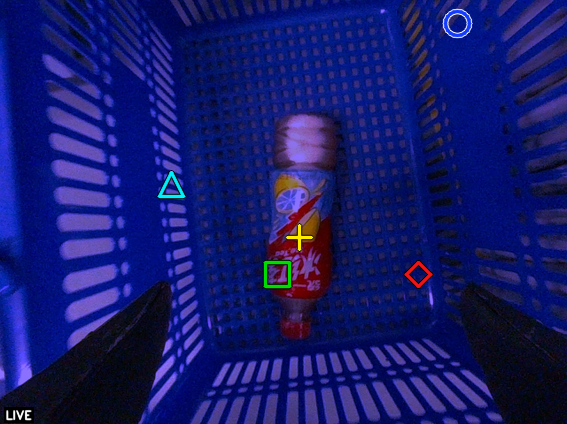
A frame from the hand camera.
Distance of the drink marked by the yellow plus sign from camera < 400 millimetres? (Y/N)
Y.
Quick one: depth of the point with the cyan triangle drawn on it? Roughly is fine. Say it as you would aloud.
Three hundred forty-two millimetres.
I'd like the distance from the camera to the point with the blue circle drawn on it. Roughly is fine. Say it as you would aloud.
Two hundred ninety-two millimetres.
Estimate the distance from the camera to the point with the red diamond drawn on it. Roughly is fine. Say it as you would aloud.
Three hundred sixty-nine millimetres.
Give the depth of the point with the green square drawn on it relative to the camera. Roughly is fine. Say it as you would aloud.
Three hundred twenty-nine millimetres.
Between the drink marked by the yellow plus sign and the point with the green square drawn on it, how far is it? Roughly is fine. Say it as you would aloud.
Forty-one millimetres.
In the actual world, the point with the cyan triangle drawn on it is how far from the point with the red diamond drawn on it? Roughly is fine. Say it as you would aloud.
Two hundred sixty-eight millimetres.
